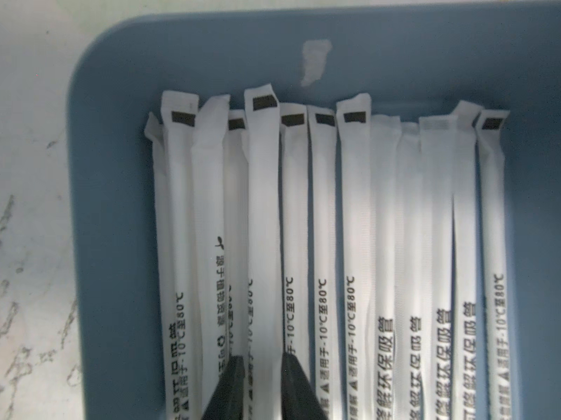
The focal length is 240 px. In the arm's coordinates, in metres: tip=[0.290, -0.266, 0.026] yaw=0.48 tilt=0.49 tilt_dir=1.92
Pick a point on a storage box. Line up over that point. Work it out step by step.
Storage box: pixel (518, 57)
Going straight down, the gripper lands at: (261, 356)
Gap right in the picture: about 0.088 m
Gap up in the picture: about 0.105 m
Picture right, in the arm's axes = (cos(yaw), sin(yaw)) = (cos(0.48), sin(0.48)) = (0.887, 0.462)
Picture up, in the arm's axes = (-sin(yaw), cos(yaw)) = (-0.462, 0.887)
Move = gap right * picture right + gap up * picture up = 0.088 * (0.887, 0.462) + 0.105 * (-0.462, 0.887) = (0.030, 0.134) m
New position = tip + move = (0.290, -0.266) + (0.030, 0.134) = (0.320, -0.132) m
Length of the move = sqrt(0.030^2 + 0.134^2) = 0.137 m
Lined up before moving (within 0.02 m)? 0.137 >= 0.02, so no
